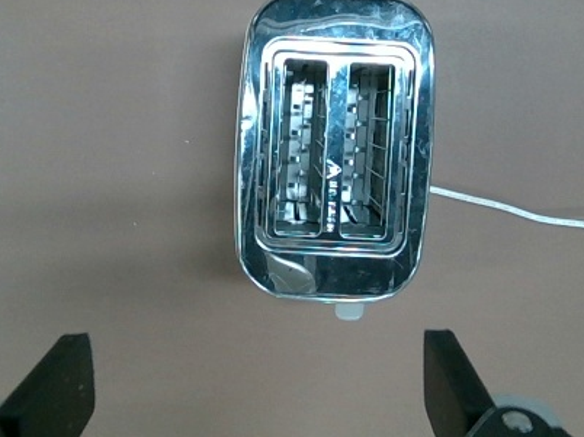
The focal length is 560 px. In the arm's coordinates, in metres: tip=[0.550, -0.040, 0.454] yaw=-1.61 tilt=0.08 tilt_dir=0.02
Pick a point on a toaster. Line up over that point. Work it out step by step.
Toaster: pixel (336, 164)
Spot straight below the gripper: (280, 199)
Offset right in the image ≈ 0.045 m
Offset up in the image ≈ 0.028 m
Image right, in the arm's axes = (cos(yaw), sin(yaw)) = (cos(-1.61), sin(-1.61)) = (-0.039, -0.999)
Image up, in the arm's axes = (-sin(yaw), cos(yaw)) = (0.999, -0.039)
Move = offset right × image right + offset up × image up = 0.045 × (-0.039, -0.999) + 0.028 × (0.999, -0.039) = (0.026, -0.046) m
New position = tip + move = (0.550, -0.040) + (0.026, -0.046) = (0.576, -0.086) m
Length of the move = √(0.026² + (-0.046)²) = 0.053 m
Lined up before moving (within 0.02 m)? 0.053 ≥ 0.02, so no
